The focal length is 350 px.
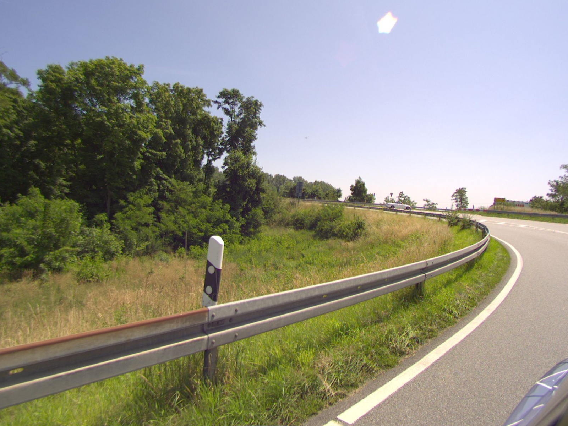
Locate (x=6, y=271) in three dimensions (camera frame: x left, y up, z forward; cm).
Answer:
(1546, -313, 1886)

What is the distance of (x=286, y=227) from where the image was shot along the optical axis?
5961cm

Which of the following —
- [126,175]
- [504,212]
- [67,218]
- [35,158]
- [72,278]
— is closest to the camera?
[72,278]

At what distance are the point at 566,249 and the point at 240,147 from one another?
32.5 meters

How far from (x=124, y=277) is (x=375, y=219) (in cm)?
2907

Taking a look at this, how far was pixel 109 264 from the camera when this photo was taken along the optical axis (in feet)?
74.3

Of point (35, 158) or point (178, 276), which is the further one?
point (35, 158)

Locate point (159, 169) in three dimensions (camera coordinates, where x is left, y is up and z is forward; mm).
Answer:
(12176, 4065, 33702)

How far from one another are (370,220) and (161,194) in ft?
78.5

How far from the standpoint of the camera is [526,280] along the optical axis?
7933 mm

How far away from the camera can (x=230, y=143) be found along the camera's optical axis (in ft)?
131

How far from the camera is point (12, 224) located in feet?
74.6

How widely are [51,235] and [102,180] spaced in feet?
43.2

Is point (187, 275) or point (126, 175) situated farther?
point (126, 175)

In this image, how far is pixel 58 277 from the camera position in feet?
60.8

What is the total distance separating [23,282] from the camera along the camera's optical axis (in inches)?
656

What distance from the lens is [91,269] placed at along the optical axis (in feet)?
64.0

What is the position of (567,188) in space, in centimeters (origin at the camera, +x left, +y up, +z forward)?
(-3327, 280, 4332)

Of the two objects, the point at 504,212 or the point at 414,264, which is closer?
the point at 414,264

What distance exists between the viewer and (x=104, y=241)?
78.1 ft

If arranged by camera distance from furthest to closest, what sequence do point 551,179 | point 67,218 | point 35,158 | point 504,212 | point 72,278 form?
point 504,212 > point 551,179 > point 35,158 > point 67,218 > point 72,278

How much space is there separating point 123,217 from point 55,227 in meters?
5.46

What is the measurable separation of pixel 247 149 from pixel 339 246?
14413mm
